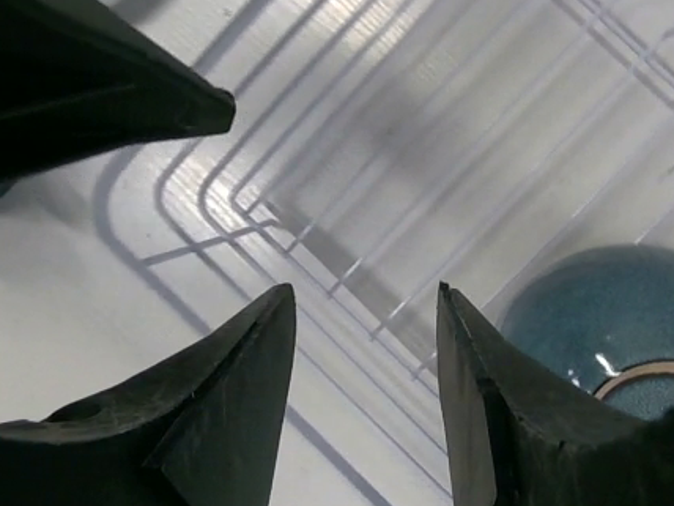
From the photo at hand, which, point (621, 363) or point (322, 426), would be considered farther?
point (322, 426)

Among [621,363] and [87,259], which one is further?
[87,259]

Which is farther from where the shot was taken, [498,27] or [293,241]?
[293,241]

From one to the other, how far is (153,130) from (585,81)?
0.22 m

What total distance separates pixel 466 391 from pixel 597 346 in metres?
0.16

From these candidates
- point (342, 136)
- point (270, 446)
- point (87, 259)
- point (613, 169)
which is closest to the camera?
point (270, 446)

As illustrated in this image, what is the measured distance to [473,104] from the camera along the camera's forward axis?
31.4cm

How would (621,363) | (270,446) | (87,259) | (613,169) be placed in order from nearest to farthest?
(270,446) < (621,363) < (613,169) < (87,259)

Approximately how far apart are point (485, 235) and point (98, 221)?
0.722 feet

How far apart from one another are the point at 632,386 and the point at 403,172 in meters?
0.15

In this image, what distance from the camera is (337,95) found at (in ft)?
1.08

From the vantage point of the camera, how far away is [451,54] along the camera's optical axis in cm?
31.4

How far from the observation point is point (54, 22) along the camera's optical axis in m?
0.13

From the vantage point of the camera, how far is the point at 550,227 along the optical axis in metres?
0.31

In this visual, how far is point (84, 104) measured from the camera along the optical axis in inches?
6.16

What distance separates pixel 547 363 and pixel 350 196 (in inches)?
5.43

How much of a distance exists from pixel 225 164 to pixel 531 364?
0.28 meters

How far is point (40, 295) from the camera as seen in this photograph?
38.0 centimetres

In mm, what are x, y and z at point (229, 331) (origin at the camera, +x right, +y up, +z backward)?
(-19, -14, -113)

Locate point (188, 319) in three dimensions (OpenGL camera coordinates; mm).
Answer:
(-84, -37, -361)

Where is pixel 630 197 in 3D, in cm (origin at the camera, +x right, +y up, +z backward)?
(14.9, 2.8, -30.2)

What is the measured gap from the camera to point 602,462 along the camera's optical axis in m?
0.04

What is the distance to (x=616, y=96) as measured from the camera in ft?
0.98
